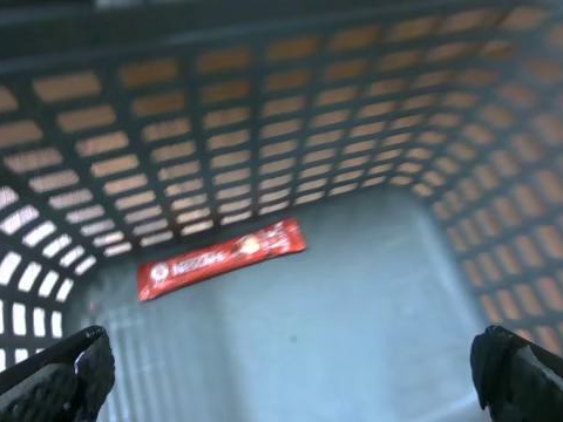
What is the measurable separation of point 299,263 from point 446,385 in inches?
6.76

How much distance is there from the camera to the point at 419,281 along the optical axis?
36.7 cm

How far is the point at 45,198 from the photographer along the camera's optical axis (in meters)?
0.238

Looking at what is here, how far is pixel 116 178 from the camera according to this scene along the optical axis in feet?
0.805

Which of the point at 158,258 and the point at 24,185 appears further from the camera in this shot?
the point at 158,258

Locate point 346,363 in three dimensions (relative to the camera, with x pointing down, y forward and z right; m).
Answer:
(0.135, 0.333, 0.058)

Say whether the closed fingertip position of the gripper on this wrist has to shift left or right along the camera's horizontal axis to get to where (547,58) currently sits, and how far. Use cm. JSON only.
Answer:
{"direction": "right", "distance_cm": 16.7}

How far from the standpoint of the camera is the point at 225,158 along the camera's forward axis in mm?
265

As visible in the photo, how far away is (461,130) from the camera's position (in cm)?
30.6

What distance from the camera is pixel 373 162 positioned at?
0.339m

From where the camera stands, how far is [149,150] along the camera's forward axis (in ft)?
0.758

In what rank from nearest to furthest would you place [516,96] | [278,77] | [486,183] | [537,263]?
[278,77] → [516,96] → [537,263] → [486,183]

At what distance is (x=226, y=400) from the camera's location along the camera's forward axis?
315 millimetres

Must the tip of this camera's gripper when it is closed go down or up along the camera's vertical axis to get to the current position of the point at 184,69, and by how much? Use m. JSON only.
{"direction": "up", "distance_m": 0.102}

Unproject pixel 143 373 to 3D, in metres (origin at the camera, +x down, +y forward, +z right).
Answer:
(0.135, 0.318, -0.114)

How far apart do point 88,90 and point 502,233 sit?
1.021 ft

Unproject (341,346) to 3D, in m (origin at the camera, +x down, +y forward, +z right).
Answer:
(0.122, 0.339, 0.054)

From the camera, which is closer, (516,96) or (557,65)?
(557,65)

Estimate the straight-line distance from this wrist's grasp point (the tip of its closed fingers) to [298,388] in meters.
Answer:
0.256

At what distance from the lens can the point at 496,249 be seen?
317mm

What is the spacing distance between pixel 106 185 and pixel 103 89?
0.084 m

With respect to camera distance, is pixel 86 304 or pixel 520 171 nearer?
pixel 520 171

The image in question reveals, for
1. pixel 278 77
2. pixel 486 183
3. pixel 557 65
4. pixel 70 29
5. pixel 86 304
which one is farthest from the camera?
pixel 86 304

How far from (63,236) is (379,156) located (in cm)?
25.6

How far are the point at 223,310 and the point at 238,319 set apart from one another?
16 mm

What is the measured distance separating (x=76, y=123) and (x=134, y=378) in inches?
8.64

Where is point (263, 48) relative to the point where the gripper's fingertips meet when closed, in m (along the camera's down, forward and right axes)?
(-0.114, 0.094, -0.012)
